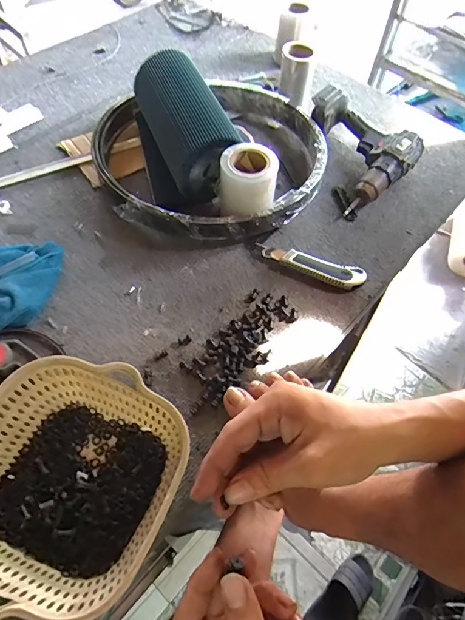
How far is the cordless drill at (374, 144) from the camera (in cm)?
70.8
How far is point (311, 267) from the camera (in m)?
0.590
